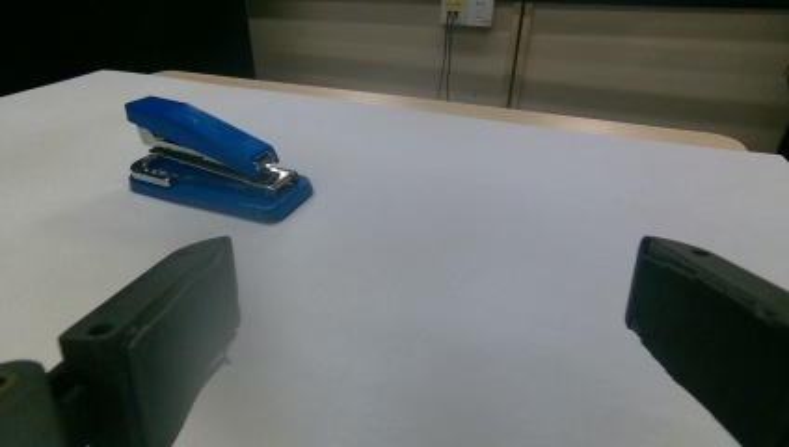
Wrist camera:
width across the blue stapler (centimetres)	5.8
